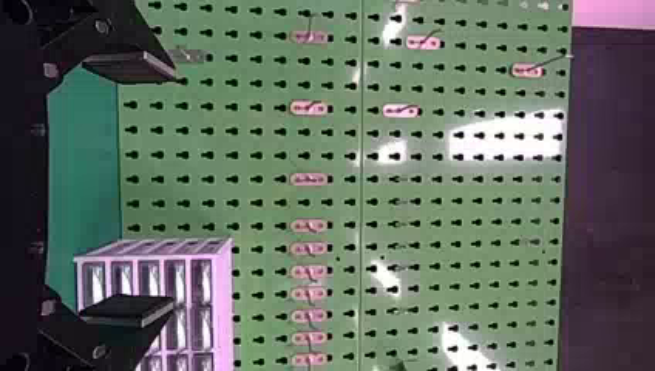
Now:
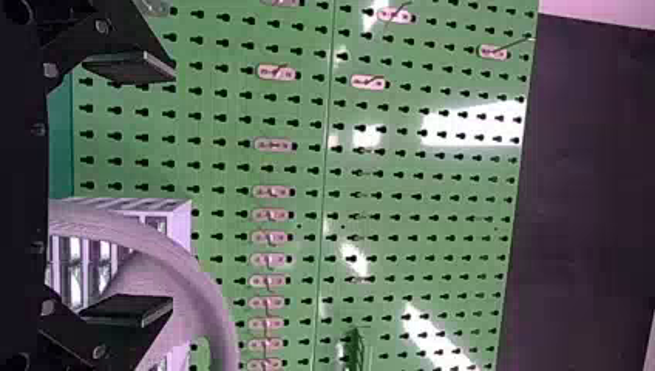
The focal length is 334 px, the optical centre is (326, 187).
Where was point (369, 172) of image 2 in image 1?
[406, 200]
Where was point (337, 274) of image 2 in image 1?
[379, 306]
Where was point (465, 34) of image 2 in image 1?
[497, 55]
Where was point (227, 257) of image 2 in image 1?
[268, 293]
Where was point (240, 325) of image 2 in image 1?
[283, 361]
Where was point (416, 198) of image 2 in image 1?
[456, 224]
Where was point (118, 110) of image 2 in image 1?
[160, 155]
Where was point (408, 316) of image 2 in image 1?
[455, 347]
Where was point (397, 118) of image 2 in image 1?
[432, 144]
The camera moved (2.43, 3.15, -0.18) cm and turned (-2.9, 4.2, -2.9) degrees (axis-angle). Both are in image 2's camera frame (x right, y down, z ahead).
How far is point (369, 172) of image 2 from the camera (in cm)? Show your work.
Same point in image 1: (406, 200)
Lens distortion: small
With the camera's turn undone = (406, 200) rotated by (2.9, -4.2, 2.9) degrees = (380, 186)
Disparity in y = 186 − 172 = 14 px
Pixels from centre = 186 − 187 = -1 px
Depth = (focal length × move down − pixels from centre × move ahead) ÷ disparity = (334 × 3.15 − (-1) × (-0.18)) ÷ 14 = (1052.1 − 0.18) ÷ 14 = 1051.92 ÷ 14 = 75.1 cm
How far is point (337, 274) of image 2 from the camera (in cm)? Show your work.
Same point in image 1: (379, 306)
Lens distortion: small
With the camera's turn undone = (379, 306) rotated by (2.9, -4.2, 2.9) degrees = (348, 288)
Disparity in y = 288 − 274 = 14 px
Pixels from centre = 288 − 187 = 101 px
Depth = (focal length × move down − pixels from centre × move ahead) ÷ disparity = (334 × 3.15 − 101 × (-0.18)) ÷ 14 = (1052.1 − (-18.18)) ÷ 14 = 1070.28 ÷ 14 = 76.4 cm
